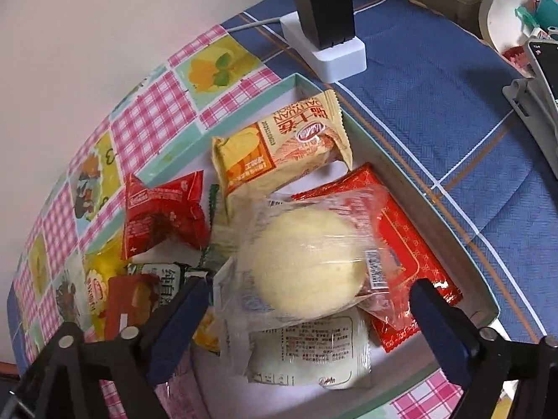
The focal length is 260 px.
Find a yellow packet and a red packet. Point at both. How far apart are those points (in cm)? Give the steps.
Yellow packet: at (272, 153), depth: about 15.1 cm
Red packet: at (165, 209), depth: about 16.9 cm
Difference in the image plane: about 9.0 cm
Depth difference = 16.9 - 15.1 = 1.8 cm
Distance = sqrt(difference in the image plane^2 + depth difference^2) = sqrt(9.0^2 + 1.8^2) = 9.2 cm
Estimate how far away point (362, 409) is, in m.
0.113
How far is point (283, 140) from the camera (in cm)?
15.3
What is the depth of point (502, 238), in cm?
14.7
